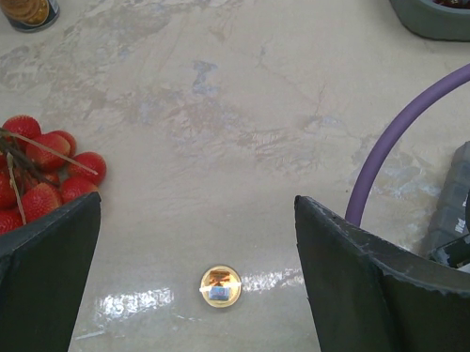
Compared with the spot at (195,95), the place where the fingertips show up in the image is lower.
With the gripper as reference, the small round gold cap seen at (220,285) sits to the right.
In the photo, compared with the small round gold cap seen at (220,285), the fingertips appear higher.
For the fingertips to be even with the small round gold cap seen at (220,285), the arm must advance 4.3 cm.
